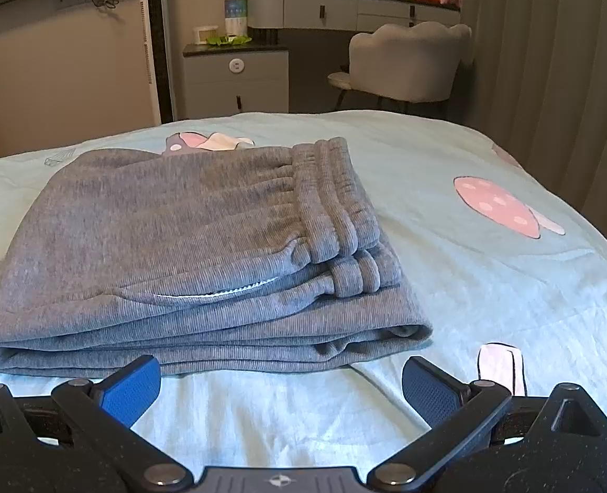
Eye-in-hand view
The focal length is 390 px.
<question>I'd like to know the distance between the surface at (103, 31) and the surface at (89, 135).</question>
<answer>around 53.1 centimetres</answer>
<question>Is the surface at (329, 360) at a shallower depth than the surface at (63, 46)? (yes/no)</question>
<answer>yes</answer>
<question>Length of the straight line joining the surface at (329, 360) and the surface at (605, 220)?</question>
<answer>around 105.4 centimetres</answer>
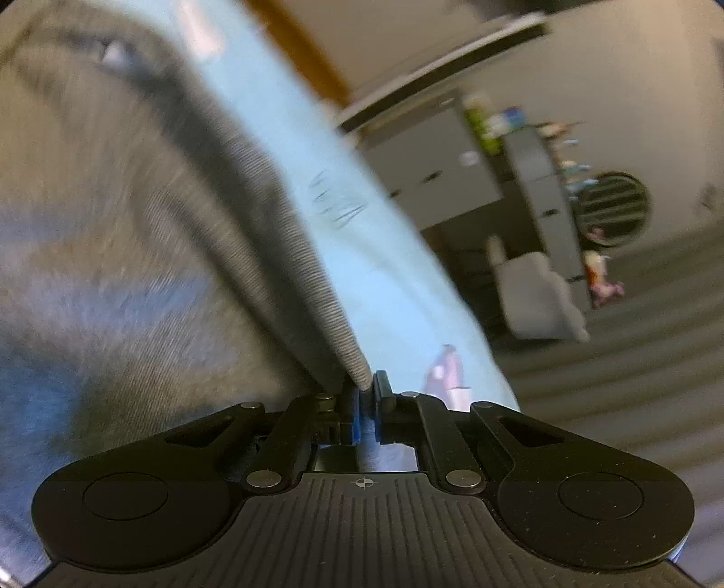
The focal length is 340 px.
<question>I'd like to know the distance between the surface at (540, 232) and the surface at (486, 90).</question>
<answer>around 63.6 centimetres</answer>
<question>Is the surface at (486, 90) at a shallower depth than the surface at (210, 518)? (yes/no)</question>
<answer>no</answer>
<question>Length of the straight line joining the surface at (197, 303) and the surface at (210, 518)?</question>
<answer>around 9.1 centimetres</answer>
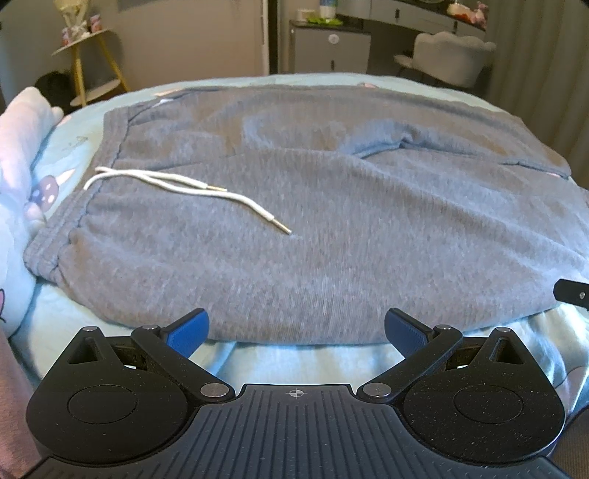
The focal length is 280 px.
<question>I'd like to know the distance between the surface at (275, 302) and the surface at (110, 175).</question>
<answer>around 25.1 centimetres</answer>
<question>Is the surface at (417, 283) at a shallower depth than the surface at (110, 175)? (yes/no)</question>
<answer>yes</answer>
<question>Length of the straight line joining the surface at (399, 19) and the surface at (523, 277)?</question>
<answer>around 149.1 centimetres</answer>
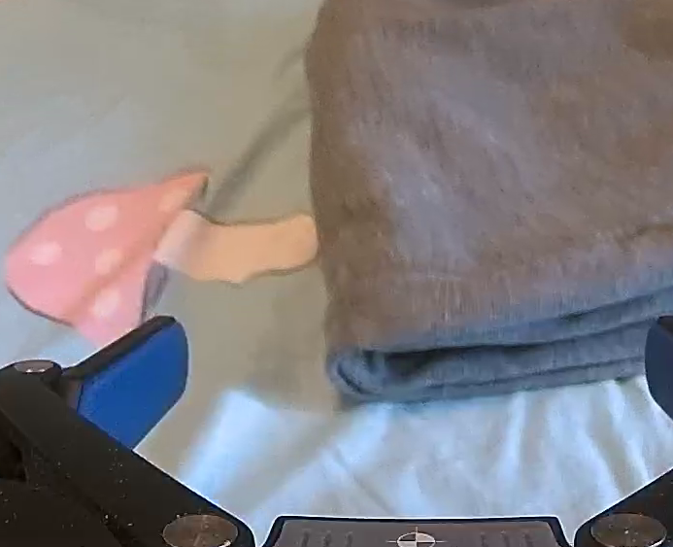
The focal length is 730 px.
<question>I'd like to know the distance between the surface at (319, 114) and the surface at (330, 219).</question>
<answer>around 6.2 centimetres</answer>
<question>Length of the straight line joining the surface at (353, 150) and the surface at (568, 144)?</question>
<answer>around 10.1 centimetres</answer>
